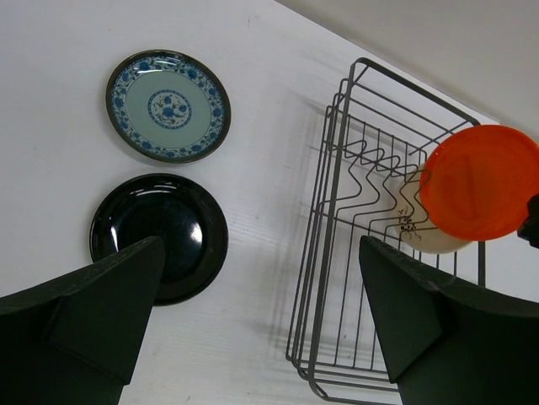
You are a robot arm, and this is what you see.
Which border of the image, right or left, is nearer to the black plate at pixel [165, 206]?
Left
If the teal plate at pixel [167, 103] were slid sideways to the farther side edge of the photo, which edge would it reach, right or left?
Right
